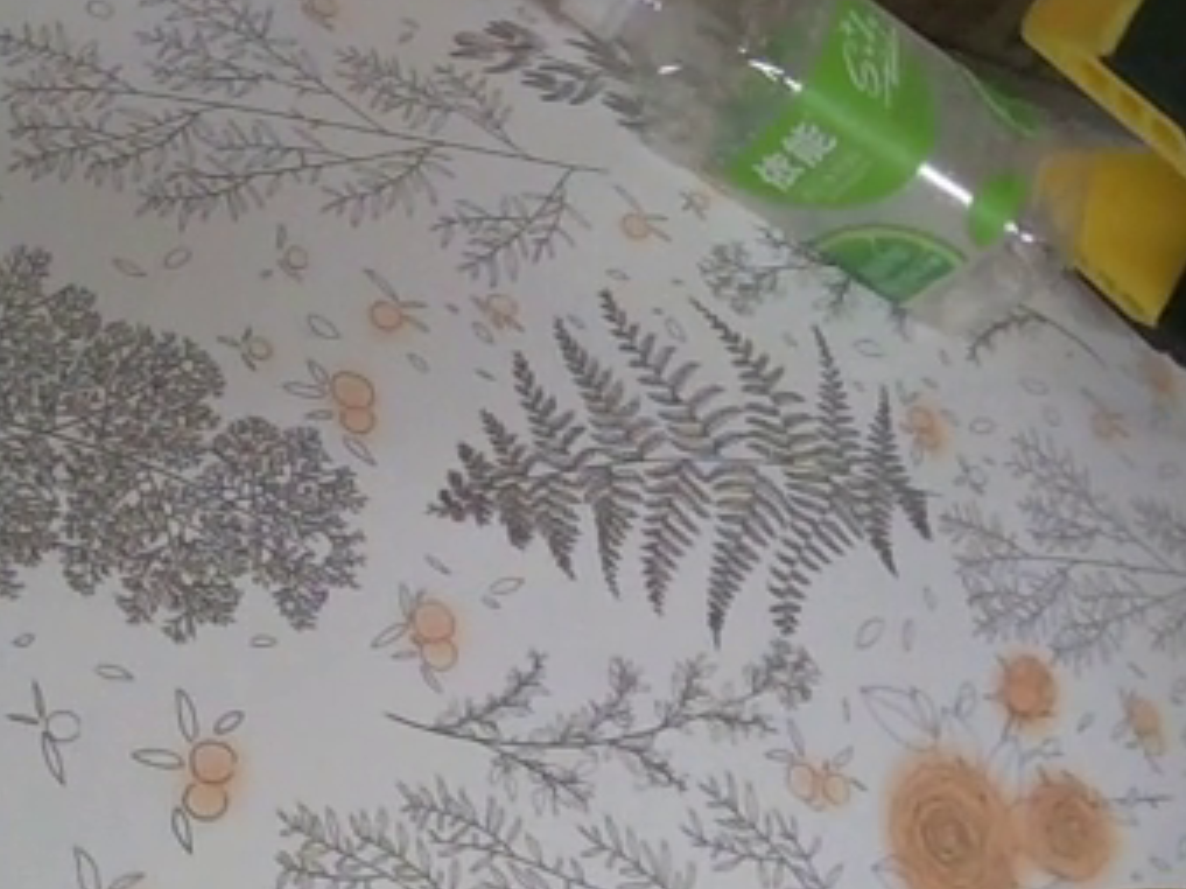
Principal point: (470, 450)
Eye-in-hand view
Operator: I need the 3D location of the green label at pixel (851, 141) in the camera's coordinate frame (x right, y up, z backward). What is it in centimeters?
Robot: (10.6, 8.6, -37.8)
